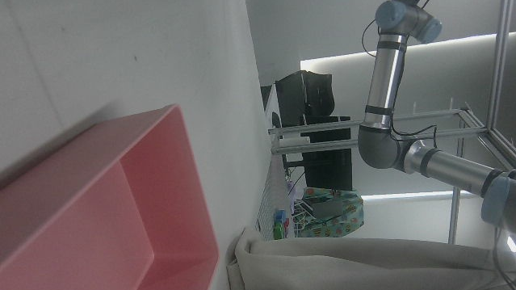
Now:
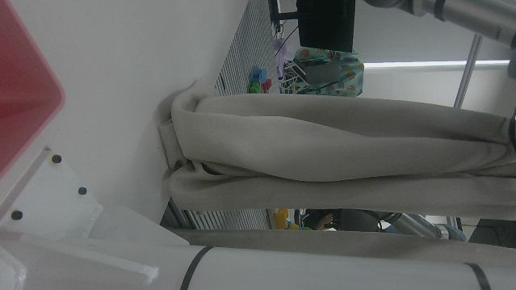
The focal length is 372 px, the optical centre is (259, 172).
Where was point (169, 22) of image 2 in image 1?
[234, 223]
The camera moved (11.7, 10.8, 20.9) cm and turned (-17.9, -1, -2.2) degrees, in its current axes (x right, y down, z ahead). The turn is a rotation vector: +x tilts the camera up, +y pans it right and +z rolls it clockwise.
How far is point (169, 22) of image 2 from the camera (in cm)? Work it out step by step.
Same point in image 1: (234, 223)
Lens distortion: small
Corrected for the turn = (234, 223) rotated by (17.9, 1, 2.2) degrees = (241, 105)
Shift in y = 105 - 22 = 83 px
Pixels from centre = 105 - 172 = -67 px
Depth = (focal length * move down - pixels from centre * move ahead) / shift = (372 * 10.8 - (-67) * 20.9) / 83 = (4017.6 - (-1400.3)) / 83 = 5417.9 / 83 = 65.3 cm
